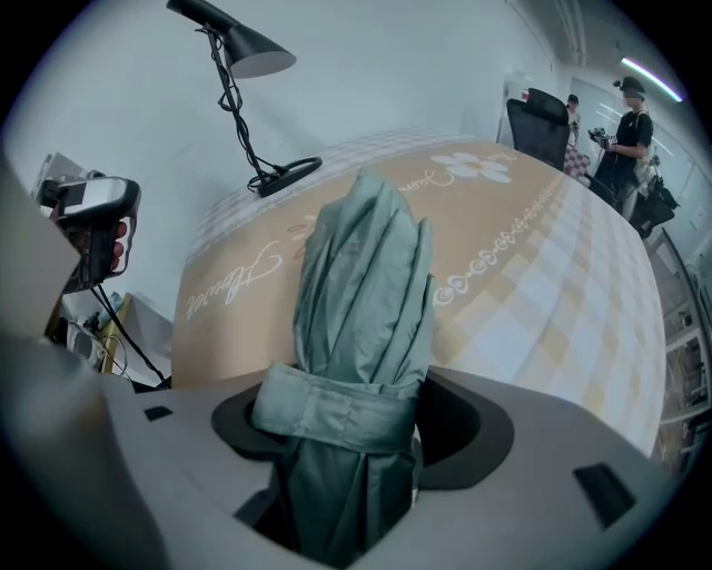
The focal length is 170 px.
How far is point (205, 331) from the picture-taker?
15.0 centimetres

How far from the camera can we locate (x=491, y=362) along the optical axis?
3.61 inches

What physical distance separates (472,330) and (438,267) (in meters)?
0.061

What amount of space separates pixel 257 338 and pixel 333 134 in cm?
77.8

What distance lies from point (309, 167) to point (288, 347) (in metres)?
0.412

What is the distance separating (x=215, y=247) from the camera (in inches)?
9.94

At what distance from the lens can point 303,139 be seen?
517 millimetres

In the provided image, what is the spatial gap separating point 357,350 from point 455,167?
0.378m

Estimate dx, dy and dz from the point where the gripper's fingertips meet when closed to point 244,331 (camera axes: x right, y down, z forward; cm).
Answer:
(-9.9, -0.7, 3.5)

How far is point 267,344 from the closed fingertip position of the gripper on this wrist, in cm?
7.2

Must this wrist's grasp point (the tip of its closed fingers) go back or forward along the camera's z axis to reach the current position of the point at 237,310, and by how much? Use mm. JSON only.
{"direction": "forward", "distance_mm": 51}

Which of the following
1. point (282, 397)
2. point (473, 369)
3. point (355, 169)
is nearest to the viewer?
point (282, 397)

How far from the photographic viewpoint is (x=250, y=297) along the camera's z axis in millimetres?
163

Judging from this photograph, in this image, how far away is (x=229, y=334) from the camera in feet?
0.466

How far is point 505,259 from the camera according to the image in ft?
0.440

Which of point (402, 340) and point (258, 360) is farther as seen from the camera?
point (258, 360)

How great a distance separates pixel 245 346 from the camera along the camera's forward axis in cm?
13.2

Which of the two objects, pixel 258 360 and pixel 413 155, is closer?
pixel 258 360

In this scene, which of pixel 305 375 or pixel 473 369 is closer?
pixel 305 375

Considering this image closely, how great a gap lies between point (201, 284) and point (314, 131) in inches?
26.61

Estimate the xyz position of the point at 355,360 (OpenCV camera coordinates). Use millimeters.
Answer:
(0, 35, 73)

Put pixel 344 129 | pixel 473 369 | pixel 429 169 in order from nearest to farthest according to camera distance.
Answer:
pixel 473 369, pixel 429 169, pixel 344 129

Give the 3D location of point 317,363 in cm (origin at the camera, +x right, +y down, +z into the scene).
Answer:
(-1.9, 4.0, 7.8)

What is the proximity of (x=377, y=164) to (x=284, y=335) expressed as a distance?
0.369 meters

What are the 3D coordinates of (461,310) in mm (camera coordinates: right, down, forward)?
(83, 21, 118)

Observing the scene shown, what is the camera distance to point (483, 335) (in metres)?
0.103

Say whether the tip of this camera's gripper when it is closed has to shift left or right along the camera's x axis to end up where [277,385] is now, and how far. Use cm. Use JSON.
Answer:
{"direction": "left", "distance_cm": 2.9}
